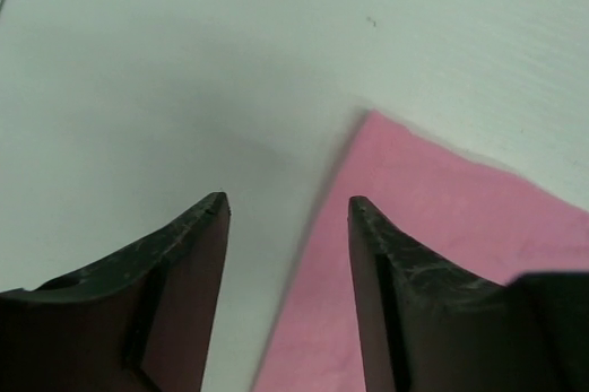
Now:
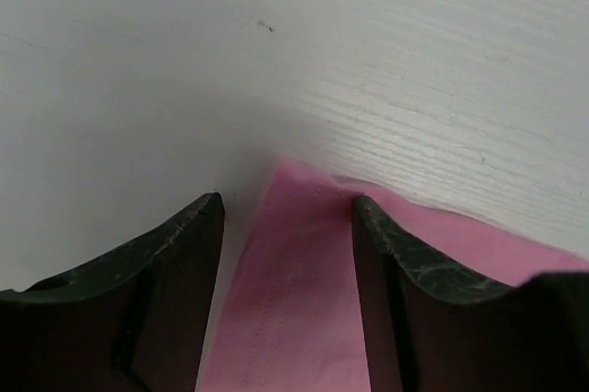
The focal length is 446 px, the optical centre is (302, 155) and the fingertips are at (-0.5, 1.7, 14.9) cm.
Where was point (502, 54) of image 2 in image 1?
[542, 55]
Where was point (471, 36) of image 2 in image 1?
[519, 40]
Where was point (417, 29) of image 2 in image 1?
[479, 32]
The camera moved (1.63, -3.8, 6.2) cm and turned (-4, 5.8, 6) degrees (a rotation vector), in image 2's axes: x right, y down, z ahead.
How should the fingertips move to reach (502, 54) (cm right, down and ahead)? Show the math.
In image 1: (542, 55)
Lens distortion: small
With the camera's turn undone = (542, 55) rotated by (4, -5.8, -6) degrees = (478, 5)
Parallax in y = 5 - 54 = -49 px
Pixels from centre = 5 - 155 = -150 px
Depth = (focal length * move down - pixels from centre * move ahead) / parallax = (446 * (-3.8) - (-150) * 6.2) / (-49) = (-1694.8 - (-930)) / (-49) = -764.8 / (-49) = 15.6 cm
Right of the camera = (x - centre x) * depth / focal length = (502 - 302) * 15.6 / 446 = 7.0 cm
Down from the camera = (y - centre y) * depth / focal length = (54 - 155) * 15.6 / 446 = -3.5 cm
Offset = (right, down, depth) - fingertips = (7.0, -3.5, 15.6) - (-0.5, 1.7, 14.9) = (7.5, -5.2, 0.7) cm
Would the fingertips close on that exact spot? no
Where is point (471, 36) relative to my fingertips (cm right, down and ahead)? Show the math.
In image 1: (519, 40)
Lens distortion: small
With the camera's turn undone = (519, 40) rotated by (4, -5.8, -6) degrees = (455, -8)
Parallax in y = -8 - 36 = -44 px
Pixels from centre = -8 - 155 = -163 px
Depth = (focal length * move down - pixels from centre * move ahead) / parallax = (446 * (-3.8) - (-163) * 6.2) / (-44) = (-1694.8 - (-1010.6)) / (-44) = -684.2 / (-44) = 15.6 cm
Right of the camera = (x - centre x) * depth / focal length = (471 - 302) * 15.6 / 446 = 5.9 cm
Down from the camera = (y - centre y) * depth / focal length = (36 - 155) * 15.6 / 446 = -4.2 cm
Offset = (right, down, depth) - fingertips = (5.9, -4.2, 15.6) - (-0.5, 1.7, 14.9) = (6.4, -5.9, 0.7) cm
Would the fingertips close on that exact spot? no
